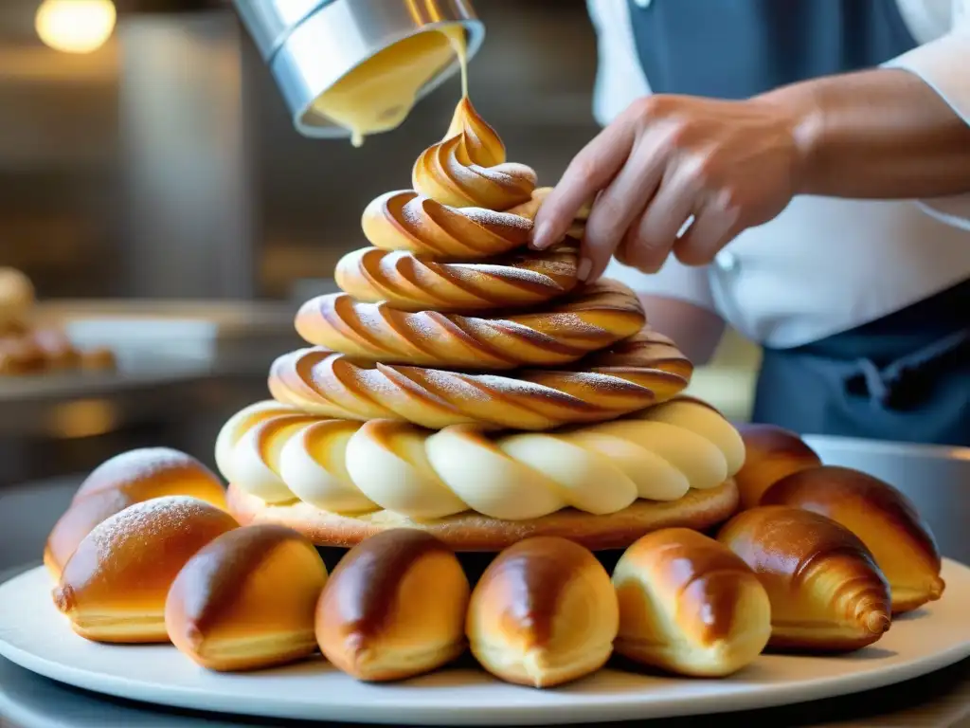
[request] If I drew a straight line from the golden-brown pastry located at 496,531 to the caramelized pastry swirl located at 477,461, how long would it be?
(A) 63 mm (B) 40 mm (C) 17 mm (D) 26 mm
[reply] (B)
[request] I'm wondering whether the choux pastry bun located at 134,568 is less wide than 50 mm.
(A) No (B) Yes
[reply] (A)
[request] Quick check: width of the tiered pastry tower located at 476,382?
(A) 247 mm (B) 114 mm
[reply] (A)
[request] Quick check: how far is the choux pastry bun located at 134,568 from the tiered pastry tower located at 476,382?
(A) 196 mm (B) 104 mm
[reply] (A)
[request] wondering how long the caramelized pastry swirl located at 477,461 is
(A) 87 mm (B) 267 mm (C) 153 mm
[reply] (B)
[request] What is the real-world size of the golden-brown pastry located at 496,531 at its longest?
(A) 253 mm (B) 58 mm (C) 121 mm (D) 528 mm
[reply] (A)
